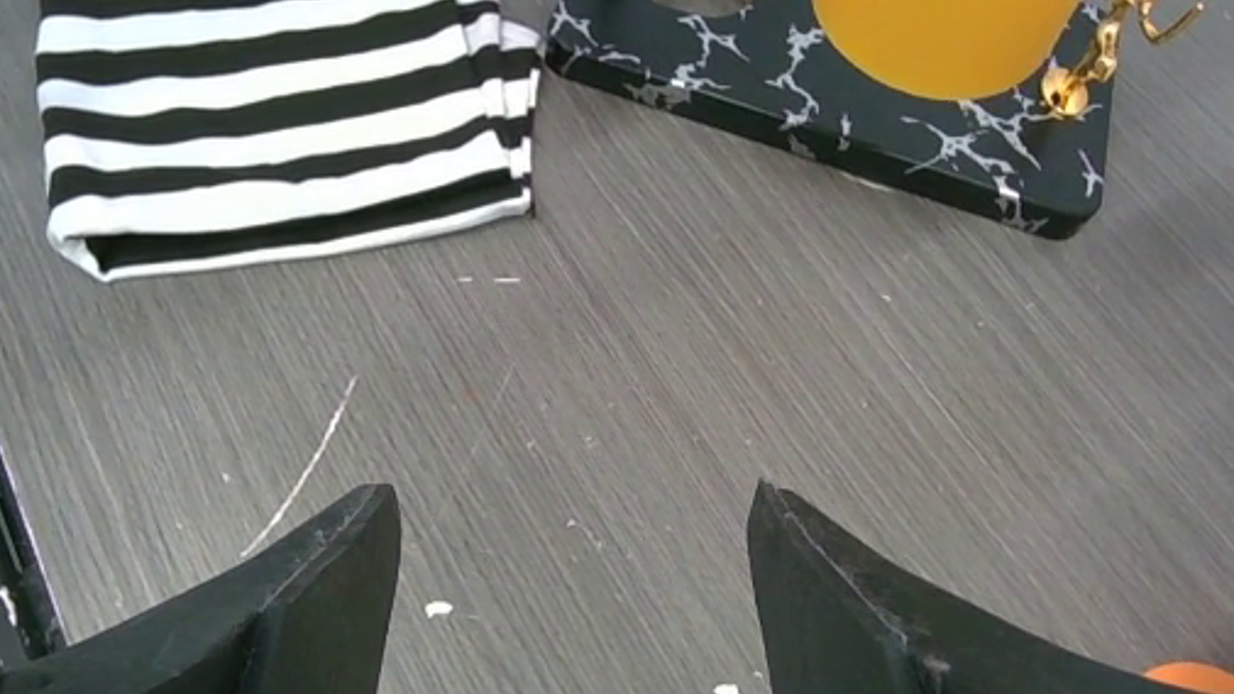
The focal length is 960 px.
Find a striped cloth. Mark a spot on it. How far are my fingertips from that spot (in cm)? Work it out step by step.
Where the fingertips would meet: pixel (571, 507), depth ≈ 14.9 cm
Striped cloth: pixel (287, 74), depth ≈ 42.4 cm
Ahead = object depth - fingertip depth = 42.4 - 14.9 = 27.5 cm
Right of the fingertips ≈ -13.0 cm
Down from the fingertips ≈ -15.9 cm
Total distance = sqrt(ahead^2 + right^2 + down^2) = sqrt(27.5^2 + (-13.0)^2 + (-15.9)^2) = 34.3 cm
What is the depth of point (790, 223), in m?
0.425
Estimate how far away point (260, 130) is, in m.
0.408
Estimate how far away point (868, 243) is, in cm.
42.5
